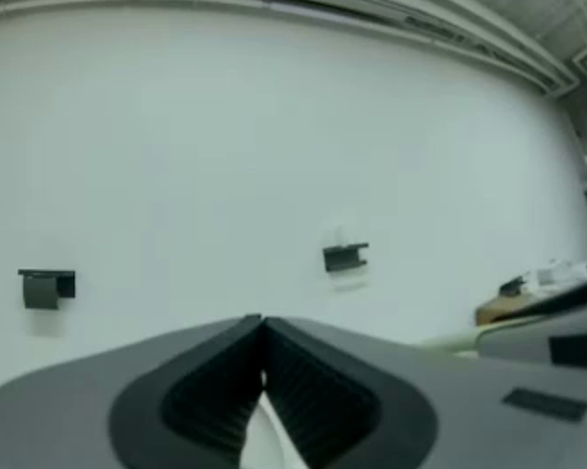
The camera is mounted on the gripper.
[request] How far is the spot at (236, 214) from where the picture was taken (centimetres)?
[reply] 104.4 cm or so.
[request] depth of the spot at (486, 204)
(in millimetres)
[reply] About 1637 mm from the camera.
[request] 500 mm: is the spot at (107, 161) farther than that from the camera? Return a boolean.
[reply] True
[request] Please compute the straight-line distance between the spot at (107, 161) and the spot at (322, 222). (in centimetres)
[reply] The distance is about 93.5 cm.
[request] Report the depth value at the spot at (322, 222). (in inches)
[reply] 46.2 in or so.
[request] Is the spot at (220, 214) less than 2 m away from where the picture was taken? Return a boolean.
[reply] True
